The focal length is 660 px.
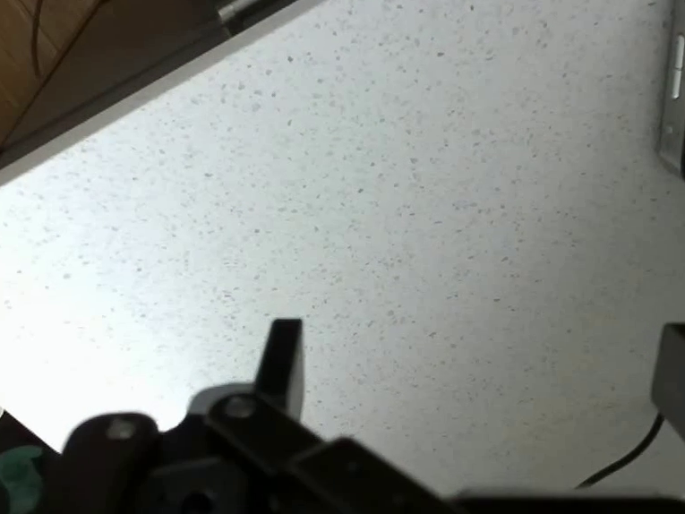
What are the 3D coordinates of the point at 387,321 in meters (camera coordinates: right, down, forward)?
(0.035, 0.050, 0.504)

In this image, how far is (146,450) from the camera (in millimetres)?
101

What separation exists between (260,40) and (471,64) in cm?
13.0

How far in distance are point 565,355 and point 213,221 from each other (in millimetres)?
321

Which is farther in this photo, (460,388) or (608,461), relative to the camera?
(608,461)

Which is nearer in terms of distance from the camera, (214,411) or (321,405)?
(214,411)

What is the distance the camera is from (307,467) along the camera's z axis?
90 mm

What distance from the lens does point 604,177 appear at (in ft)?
1.542

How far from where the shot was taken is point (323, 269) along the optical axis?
0.468m

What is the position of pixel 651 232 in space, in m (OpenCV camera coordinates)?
(0.239, -0.019, 0.504)

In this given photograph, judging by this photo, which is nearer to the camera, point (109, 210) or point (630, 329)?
point (109, 210)

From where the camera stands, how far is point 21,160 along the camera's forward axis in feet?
1.340

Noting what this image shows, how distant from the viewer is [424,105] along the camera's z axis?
0.418m

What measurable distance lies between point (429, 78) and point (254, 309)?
200 millimetres

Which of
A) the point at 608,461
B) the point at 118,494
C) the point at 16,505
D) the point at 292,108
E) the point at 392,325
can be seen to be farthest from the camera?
the point at 16,505

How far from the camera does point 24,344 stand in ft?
1.498

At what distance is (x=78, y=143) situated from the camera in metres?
0.391

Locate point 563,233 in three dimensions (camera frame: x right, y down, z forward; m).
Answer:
(0.166, -0.018, 0.489)

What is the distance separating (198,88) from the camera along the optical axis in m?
0.388

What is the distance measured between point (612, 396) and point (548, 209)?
22.5 centimetres

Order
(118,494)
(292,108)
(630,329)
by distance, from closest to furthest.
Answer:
(118,494)
(292,108)
(630,329)

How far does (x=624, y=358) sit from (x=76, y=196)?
461 mm

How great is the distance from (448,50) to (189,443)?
0.342 m
